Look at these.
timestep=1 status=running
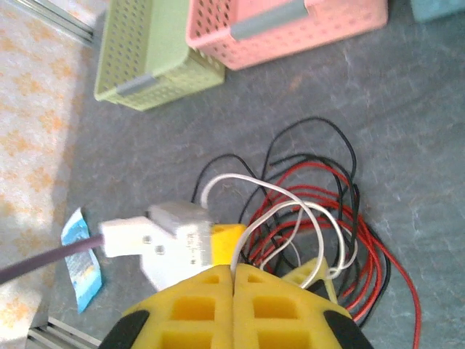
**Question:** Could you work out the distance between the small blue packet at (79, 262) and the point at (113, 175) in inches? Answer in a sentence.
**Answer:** The direct distance between the small blue packet at (79, 262) and the point at (113, 175) works out to 6.8 inches.

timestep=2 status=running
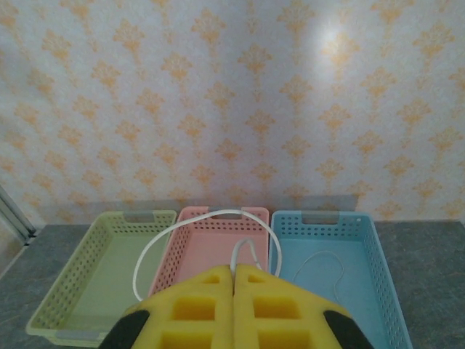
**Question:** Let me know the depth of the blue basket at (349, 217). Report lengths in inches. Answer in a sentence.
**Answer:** The range from the camera to the blue basket at (349, 217) is 24.0 inches.

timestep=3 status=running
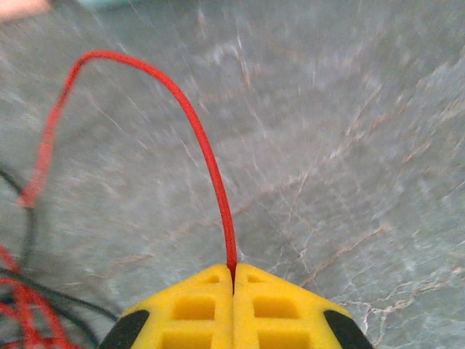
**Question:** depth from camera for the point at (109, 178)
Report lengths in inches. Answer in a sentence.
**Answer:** The point at (109, 178) sits 6.7 inches from the camera.

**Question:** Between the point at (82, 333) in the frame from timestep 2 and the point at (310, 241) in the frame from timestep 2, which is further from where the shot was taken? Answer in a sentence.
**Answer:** Given the point at (310, 241) in the frame from timestep 2 and the point at (82, 333) in the frame from timestep 2, the farther one from the lens is the point at (310, 241) in the frame from timestep 2.

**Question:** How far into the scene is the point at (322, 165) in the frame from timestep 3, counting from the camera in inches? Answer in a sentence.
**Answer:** The depth of the point at (322, 165) in the frame from timestep 3 is 6.4 inches.

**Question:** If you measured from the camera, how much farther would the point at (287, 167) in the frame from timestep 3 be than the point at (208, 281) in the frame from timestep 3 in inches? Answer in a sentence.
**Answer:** The camera's distance to the point at (287, 167) in the frame from timestep 3 is greater than its distance to the point at (208, 281) in the frame from timestep 3 by 3.3 inches.

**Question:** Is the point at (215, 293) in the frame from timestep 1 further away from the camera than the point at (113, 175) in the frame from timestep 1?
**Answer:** No

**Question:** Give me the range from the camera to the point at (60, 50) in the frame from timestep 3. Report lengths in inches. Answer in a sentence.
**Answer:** The depth of the point at (60, 50) in the frame from timestep 3 is 7.3 inches.

